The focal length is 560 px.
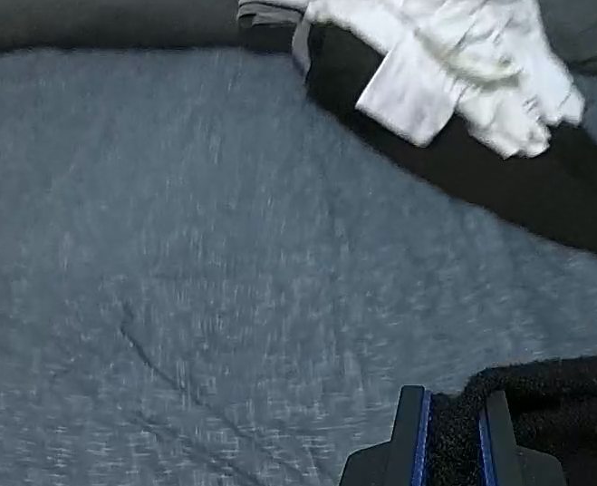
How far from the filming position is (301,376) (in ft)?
1.44

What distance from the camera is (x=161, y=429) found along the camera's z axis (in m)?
0.40

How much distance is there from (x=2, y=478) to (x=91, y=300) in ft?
0.58

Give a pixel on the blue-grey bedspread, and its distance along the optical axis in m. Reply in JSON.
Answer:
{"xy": [41, 272], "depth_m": 0.498}

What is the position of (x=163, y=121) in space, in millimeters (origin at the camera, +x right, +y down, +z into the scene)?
(-166, -141, 649)

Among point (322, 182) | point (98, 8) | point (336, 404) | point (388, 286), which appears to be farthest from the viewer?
point (98, 8)

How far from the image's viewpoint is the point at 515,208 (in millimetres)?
567

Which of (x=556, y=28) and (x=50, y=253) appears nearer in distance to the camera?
(x=50, y=253)

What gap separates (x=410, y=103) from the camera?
23.57 inches

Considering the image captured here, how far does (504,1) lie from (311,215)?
39.7 centimetres

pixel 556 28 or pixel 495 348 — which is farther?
pixel 556 28

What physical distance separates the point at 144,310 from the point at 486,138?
1.365 feet

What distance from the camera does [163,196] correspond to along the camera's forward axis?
1.868ft

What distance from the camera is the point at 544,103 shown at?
621 millimetres

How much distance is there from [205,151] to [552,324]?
0.41 meters

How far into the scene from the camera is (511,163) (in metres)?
0.60

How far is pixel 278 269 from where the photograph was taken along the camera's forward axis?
509 millimetres

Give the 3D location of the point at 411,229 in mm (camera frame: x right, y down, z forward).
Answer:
(112, -13, 549)
